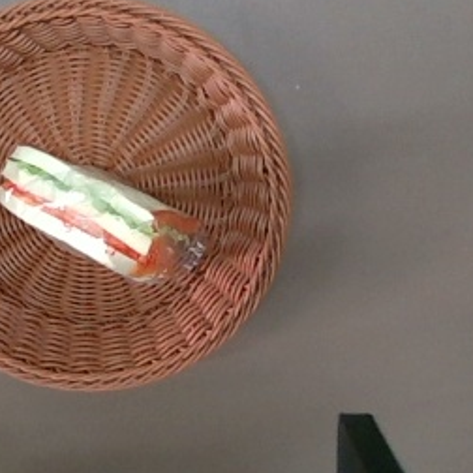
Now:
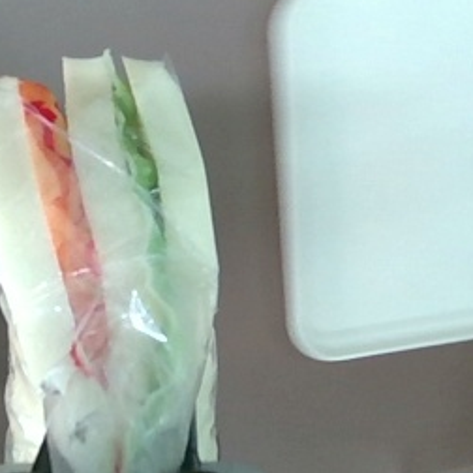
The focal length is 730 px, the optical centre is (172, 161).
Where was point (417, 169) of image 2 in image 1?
out of view
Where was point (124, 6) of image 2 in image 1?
out of view
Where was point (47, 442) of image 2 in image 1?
on the gripper
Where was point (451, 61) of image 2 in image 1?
out of view
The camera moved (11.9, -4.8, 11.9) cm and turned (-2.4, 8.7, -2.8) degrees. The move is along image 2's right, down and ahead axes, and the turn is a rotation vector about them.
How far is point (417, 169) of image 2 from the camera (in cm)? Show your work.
Match in image 1: out of view, so can't triangulate
Estimated depth ~ 50.3 cm
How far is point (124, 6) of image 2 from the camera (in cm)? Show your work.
Match in image 1: out of view, so can't triangulate
Estimated depth ~ 45.4 cm
